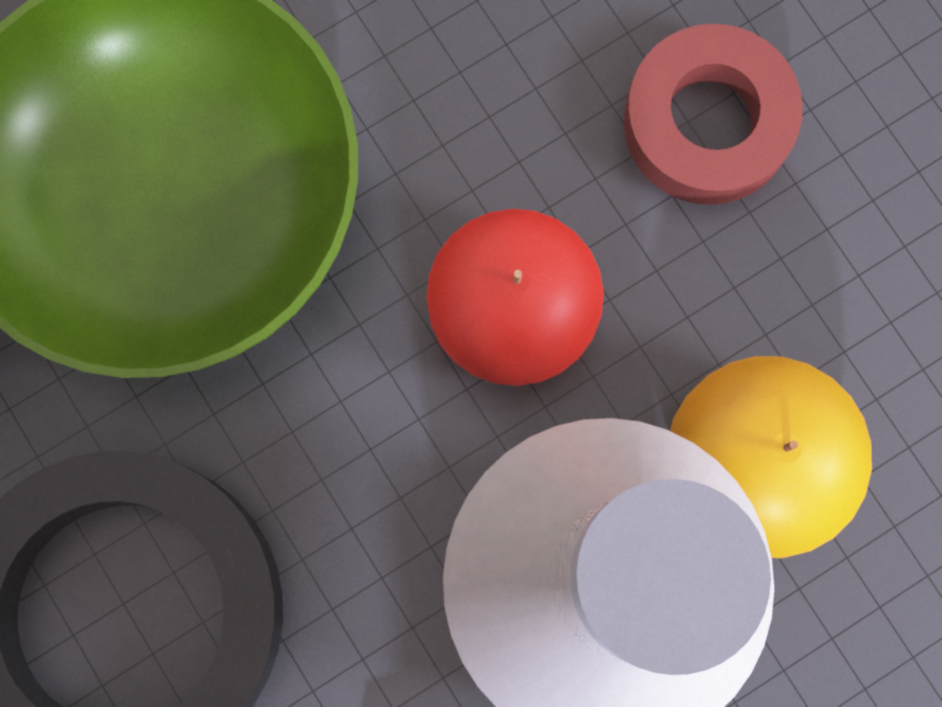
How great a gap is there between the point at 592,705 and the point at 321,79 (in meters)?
0.281

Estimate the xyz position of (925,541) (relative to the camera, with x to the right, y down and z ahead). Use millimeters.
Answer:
(160, 66, 533)

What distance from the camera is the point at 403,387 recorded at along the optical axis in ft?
1.777

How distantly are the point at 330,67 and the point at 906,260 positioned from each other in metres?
0.218

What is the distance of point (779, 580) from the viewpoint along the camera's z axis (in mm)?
531

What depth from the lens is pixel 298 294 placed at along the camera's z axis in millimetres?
516

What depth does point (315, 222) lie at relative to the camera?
1.755 feet

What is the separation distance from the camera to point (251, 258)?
0.545 metres

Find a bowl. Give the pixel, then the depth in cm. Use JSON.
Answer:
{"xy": [165, 179], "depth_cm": 55.0}

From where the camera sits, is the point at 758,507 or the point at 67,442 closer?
the point at 758,507

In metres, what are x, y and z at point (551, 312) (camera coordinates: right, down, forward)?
(0.026, -0.013, 0.492)

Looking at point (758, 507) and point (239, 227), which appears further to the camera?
point (239, 227)

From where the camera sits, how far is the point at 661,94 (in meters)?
0.539

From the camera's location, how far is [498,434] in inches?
21.22

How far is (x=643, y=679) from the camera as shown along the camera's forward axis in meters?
0.302

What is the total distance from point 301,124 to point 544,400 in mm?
132

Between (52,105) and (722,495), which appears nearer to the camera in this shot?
(722,495)

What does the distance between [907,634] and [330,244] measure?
0.242 m
